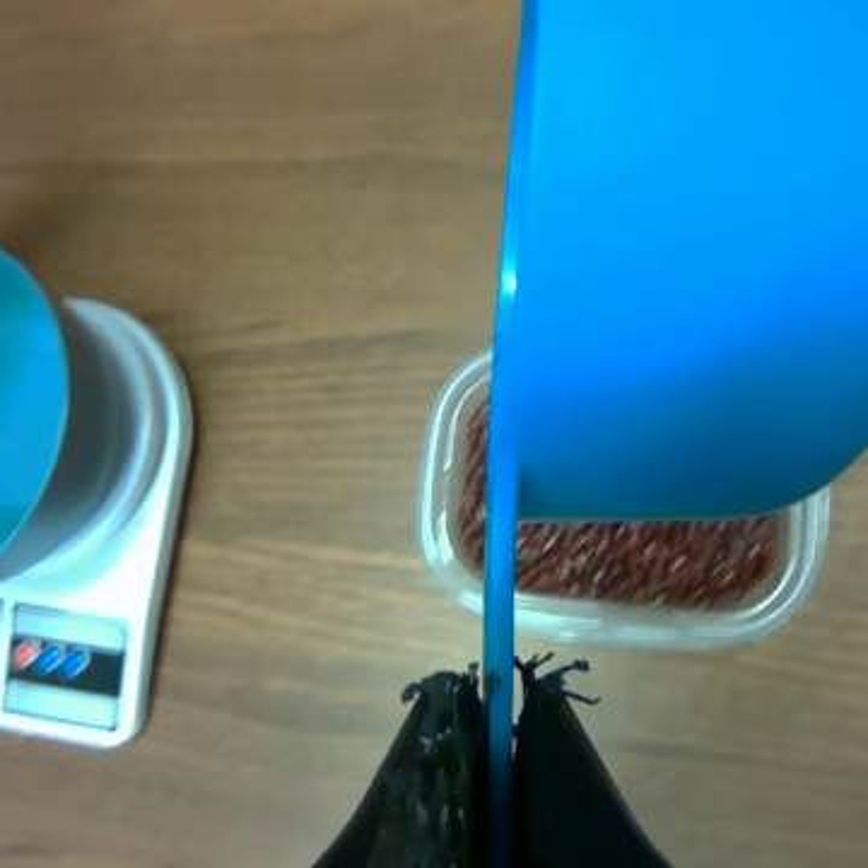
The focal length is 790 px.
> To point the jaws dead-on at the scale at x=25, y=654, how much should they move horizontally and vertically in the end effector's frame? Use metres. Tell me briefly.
Go 0.250 metres left and 0.196 metres down.
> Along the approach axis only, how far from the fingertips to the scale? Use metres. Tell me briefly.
Estimated 0.237 metres.
